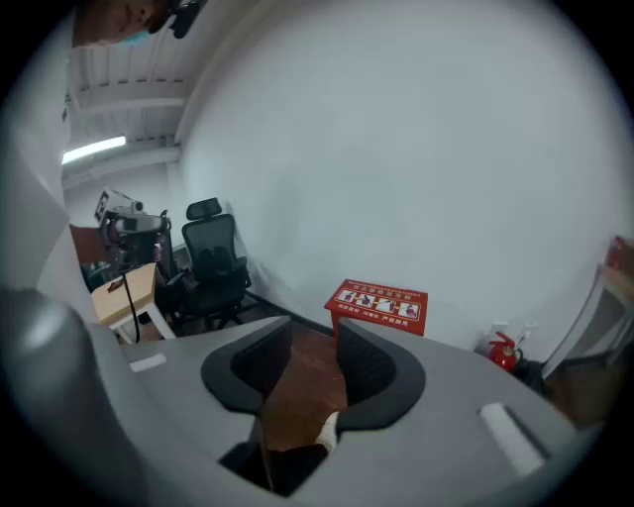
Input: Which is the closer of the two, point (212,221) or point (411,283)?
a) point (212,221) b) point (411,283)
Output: b
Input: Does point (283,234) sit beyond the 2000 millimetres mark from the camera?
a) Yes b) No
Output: b
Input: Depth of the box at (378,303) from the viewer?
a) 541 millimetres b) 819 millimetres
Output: a
